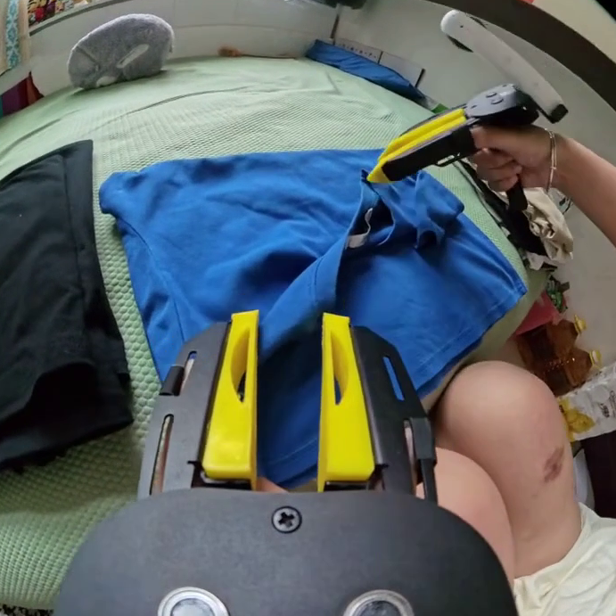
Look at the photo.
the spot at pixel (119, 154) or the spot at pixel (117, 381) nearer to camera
the spot at pixel (117, 381)
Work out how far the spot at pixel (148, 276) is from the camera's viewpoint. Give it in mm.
198 mm
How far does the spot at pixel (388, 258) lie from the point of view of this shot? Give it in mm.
291 mm
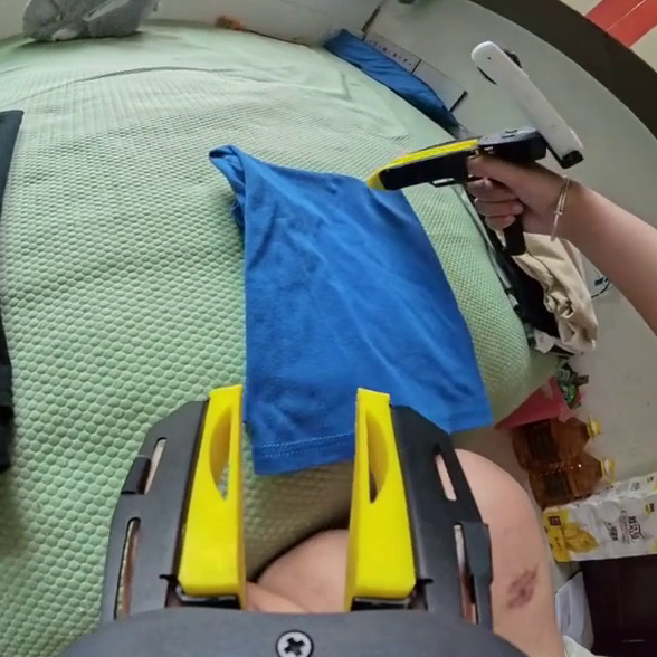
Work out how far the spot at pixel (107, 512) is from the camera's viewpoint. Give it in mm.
151 mm
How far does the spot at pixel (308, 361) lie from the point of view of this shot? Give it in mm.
255 mm
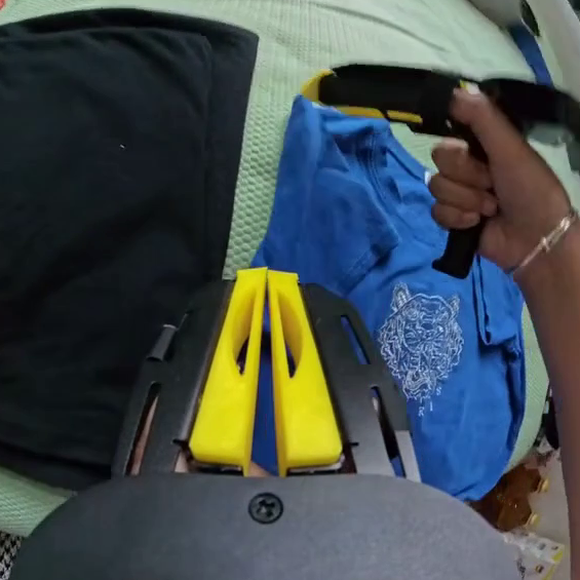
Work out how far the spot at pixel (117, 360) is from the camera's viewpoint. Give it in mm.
174 mm
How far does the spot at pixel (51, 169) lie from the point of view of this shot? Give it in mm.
158 mm
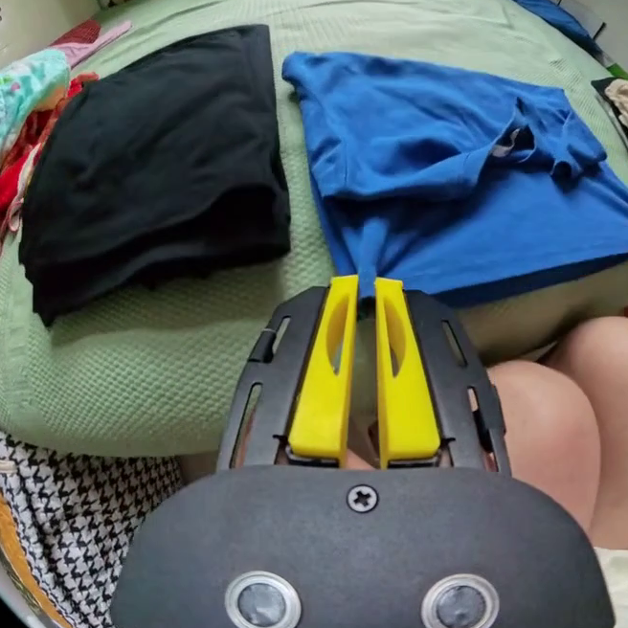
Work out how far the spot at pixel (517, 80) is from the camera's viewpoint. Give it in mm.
273 mm
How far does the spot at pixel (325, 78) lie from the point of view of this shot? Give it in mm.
281 mm
